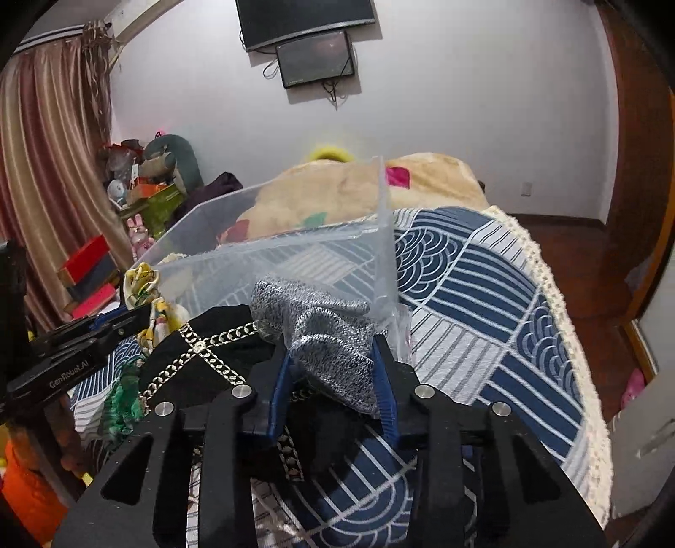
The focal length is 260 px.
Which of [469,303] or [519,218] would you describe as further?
[519,218]

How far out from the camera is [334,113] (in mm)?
1247

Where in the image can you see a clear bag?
(399, 339)

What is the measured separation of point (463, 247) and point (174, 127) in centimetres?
196.7

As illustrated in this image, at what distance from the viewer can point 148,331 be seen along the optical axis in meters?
0.156

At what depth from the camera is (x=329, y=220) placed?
315mm

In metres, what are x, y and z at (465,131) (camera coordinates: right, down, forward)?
(0.774, -0.846, 1.161)

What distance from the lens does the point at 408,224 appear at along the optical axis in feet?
0.857

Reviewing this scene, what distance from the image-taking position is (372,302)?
0.569ft

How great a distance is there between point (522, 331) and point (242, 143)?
1.708m

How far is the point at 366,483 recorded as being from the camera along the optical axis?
0.099 meters

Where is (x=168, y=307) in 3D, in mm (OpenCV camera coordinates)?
(-130, 22, 181)

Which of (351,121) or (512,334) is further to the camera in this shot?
(351,121)

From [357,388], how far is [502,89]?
1692 mm

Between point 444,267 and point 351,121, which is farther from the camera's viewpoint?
point 351,121

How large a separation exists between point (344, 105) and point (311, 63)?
0.311 m

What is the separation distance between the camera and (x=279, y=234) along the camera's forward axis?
0.338 m

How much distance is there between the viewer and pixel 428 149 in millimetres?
1287
